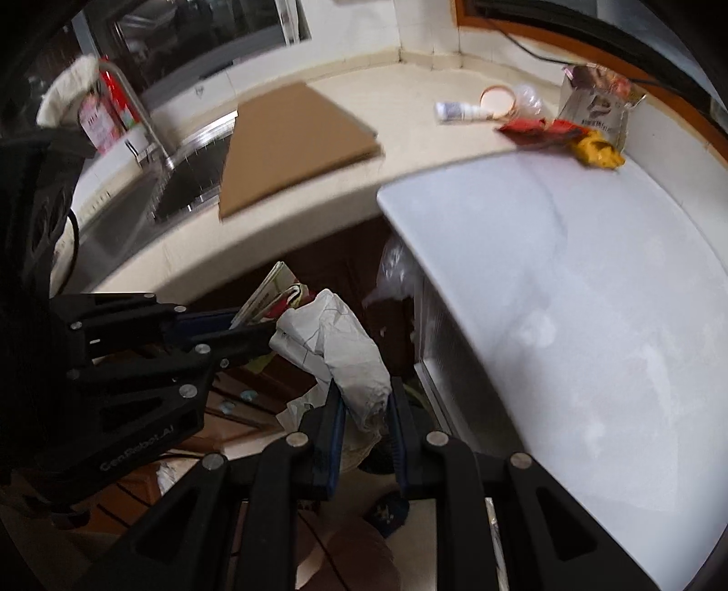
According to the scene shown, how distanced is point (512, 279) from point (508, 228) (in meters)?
0.045

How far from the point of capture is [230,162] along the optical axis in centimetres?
28.2

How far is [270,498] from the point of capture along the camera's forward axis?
0.051 meters

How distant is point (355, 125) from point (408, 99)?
140 mm

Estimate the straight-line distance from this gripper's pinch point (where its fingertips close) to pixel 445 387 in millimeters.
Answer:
324

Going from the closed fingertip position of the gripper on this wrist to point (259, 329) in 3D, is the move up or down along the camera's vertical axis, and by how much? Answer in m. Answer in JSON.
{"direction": "up", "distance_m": 0.028}

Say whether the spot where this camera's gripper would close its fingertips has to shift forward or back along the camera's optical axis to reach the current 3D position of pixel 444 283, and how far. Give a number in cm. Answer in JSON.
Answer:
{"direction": "forward", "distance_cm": 3.0}

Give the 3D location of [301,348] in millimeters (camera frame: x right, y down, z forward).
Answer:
(-30, 18, 130)

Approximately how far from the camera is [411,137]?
0.809ft

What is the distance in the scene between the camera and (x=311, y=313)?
0.129 metres

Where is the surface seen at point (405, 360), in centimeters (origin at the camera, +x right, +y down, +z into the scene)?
(9.3, 11.1, 63.5)

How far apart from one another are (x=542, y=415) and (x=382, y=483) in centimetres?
77.2

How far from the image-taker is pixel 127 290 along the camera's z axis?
21.6cm

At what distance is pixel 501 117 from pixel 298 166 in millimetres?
248

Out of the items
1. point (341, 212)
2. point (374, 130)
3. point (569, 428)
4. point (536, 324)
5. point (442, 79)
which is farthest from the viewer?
point (442, 79)

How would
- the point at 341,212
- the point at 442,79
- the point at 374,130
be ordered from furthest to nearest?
the point at 442,79 → the point at 374,130 → the point at 341,212

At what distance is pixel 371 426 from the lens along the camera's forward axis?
106 millimetres

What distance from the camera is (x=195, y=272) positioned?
20.9 centimetres

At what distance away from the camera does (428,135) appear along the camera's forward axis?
0.806 feet

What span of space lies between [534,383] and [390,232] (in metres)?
0.207

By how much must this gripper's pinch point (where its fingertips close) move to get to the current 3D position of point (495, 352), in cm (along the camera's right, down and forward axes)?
(6.7, -1.5, 0.5)

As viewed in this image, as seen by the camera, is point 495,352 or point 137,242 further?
point 137,242

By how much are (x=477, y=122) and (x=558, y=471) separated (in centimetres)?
34.8

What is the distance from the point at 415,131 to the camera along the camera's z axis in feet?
0.833

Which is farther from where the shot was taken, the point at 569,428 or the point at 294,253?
the point at 294,253

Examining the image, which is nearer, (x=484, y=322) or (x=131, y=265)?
(x=484, y=322)

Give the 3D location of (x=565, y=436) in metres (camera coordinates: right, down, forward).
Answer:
(0.103, 0.063, 0.105)
